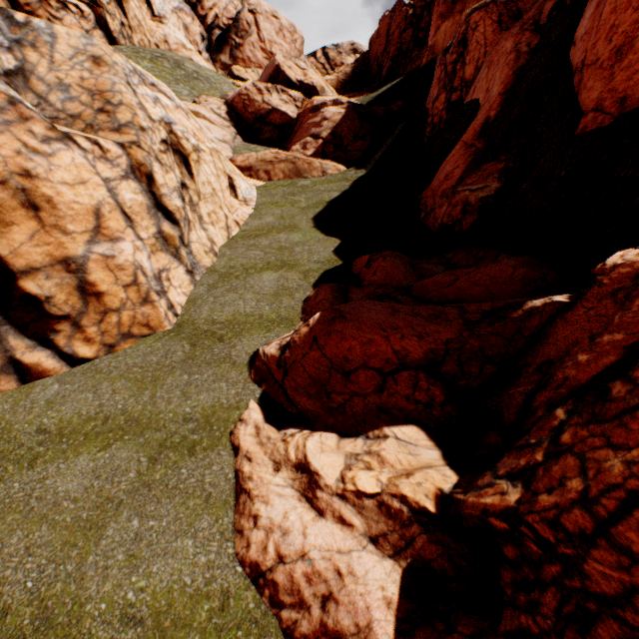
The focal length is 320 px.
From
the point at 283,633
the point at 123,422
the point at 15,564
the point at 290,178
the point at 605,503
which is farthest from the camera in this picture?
the point at 290,178

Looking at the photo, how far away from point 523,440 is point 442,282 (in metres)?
4.69

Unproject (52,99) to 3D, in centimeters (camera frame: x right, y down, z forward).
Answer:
(-733, -605, 877)

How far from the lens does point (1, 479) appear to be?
19.1 ft

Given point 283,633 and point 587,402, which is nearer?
point 587,402

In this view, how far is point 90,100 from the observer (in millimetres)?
9117

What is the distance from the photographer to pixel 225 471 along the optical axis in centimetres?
576

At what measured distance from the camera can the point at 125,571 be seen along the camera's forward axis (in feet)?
15.3

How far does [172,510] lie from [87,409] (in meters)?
3.30

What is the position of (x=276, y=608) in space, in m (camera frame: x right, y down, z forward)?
(-0.59, 3.93, 4.34)

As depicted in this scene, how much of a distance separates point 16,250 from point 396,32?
2019 inches

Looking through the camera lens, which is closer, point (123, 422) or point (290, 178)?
point (123, 422)

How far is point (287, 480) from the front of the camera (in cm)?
538

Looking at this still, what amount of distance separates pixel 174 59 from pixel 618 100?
50458mm

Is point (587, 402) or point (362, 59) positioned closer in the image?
point (587, 402)

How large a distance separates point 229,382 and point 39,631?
4384 millimetres

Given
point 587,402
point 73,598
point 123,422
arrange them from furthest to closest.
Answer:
point 123,422 > point 73,598 > point 587,402

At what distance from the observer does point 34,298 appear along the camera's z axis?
24.5ft

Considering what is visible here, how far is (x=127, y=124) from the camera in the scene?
9.32 metres

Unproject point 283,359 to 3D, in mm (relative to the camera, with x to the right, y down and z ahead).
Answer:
(-815, 904, 7145)

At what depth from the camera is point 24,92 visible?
855 centimetres

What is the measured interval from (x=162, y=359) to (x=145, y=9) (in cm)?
6040

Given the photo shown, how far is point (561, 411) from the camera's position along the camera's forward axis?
13.4ft
